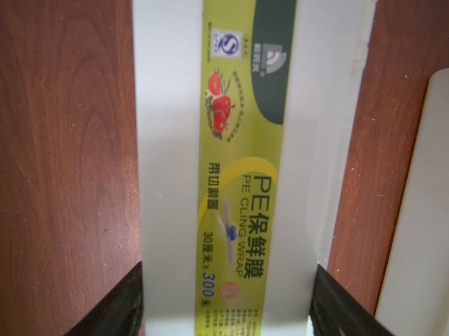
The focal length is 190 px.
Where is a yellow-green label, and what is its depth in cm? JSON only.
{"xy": [247, 27], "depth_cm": 5.7}
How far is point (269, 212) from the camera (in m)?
0.07
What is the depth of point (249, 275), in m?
0.07
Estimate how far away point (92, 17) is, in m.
0.13
